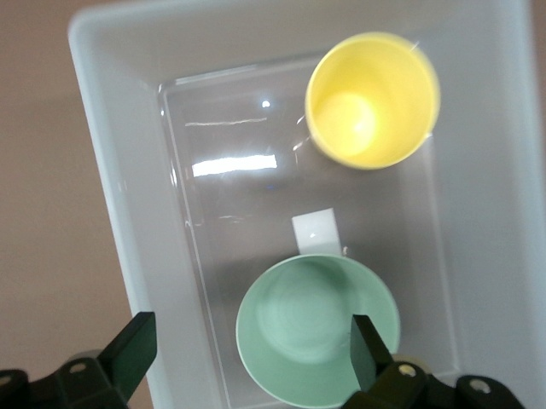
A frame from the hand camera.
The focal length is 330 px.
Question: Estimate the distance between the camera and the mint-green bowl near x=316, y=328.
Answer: 291 millimetres

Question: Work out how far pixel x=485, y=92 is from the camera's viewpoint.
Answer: 218 millimetres

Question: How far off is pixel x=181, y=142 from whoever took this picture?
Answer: 280 millimetres

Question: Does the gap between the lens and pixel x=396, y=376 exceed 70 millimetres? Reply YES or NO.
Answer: YES

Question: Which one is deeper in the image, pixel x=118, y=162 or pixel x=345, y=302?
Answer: Pixel x=345, y=302

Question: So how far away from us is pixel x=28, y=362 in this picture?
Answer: 293 millimetres

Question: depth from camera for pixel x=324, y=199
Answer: 284 millimetres

